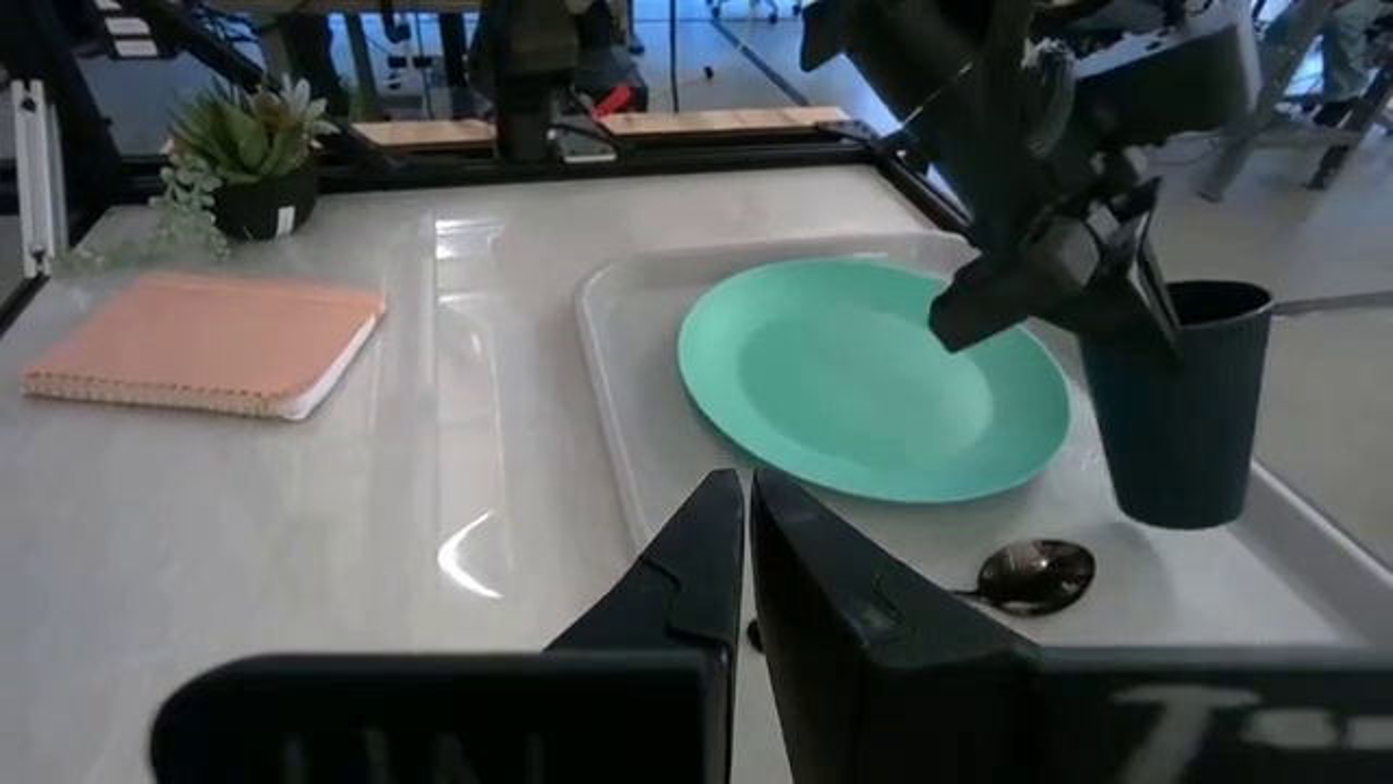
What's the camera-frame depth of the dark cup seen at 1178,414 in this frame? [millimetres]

314 mm

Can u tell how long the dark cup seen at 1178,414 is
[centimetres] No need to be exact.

12 cm

